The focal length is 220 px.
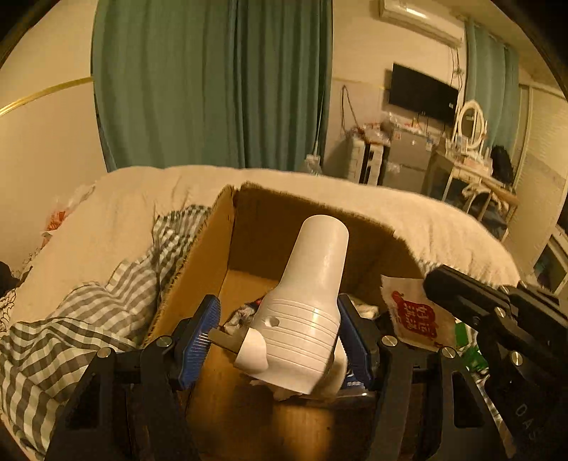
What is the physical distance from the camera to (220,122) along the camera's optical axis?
1.72 m

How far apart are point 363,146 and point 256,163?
46.99 inches

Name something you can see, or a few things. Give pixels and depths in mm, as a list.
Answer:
- wall television (422, 90): 1278 mm
- white bottle (312, 301): 90 mm
- green curtain (213, 82): 1400 mm
- bed (408, 213): 438 mm
- open cardboard box (249, 227): 279 mm

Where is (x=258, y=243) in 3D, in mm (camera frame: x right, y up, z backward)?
(-23, -1, -292)

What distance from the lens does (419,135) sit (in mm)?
1342

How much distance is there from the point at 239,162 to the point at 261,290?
2.17 metres

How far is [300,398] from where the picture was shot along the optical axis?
19.8 cm

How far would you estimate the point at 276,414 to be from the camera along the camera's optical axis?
183 mm

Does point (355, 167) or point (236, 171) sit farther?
point (355, 167)

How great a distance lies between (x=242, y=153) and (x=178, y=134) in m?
1.08

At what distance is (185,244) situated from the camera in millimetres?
343

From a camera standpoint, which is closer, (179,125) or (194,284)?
(194,284)

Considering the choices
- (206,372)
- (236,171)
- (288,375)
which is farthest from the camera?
(236,171)

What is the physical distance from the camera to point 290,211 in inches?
10.26

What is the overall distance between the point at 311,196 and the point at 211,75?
5.401 feet

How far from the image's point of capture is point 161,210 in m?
0.44

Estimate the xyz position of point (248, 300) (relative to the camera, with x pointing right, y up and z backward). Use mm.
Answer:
(-37, -79, -292)

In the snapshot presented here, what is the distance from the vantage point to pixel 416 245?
36.4cm
